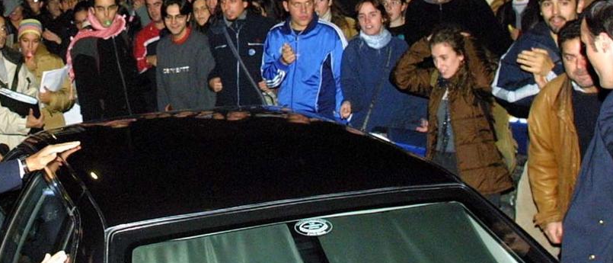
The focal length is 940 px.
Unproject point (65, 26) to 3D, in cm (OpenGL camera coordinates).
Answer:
(-287, 125, -1112)

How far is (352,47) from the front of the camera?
698 cm

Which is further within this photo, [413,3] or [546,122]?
[413,3]

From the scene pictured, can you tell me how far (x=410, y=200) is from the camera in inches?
123

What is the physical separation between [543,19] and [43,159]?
404 centimetres

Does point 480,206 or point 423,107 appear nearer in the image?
point 480,206

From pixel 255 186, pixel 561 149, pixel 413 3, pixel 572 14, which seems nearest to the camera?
pixel 255 186

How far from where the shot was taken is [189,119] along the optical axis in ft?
13.5

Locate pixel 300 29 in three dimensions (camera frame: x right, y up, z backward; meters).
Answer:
(-0.05, 0.77, -7.14)

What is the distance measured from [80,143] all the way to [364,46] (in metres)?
3.49

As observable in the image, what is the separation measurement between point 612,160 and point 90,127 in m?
2.15

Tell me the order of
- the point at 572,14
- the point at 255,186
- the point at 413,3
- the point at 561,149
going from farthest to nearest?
the point at 413,3 > the point at 572,14 > the point at 561,149 > the point at 255,186

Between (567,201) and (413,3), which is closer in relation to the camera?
(567,201)

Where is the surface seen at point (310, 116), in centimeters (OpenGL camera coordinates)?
(2, 7, -427)

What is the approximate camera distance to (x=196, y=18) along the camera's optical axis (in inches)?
349

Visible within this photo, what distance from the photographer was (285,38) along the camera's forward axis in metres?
7.18

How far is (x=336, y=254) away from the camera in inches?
123

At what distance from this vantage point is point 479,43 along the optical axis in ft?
19.9

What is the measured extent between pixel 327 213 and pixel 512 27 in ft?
20.2

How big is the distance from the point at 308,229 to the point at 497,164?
9.77 ft

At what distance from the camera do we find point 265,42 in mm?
7416

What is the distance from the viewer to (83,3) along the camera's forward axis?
10.4 meters

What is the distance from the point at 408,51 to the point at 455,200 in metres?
3.29
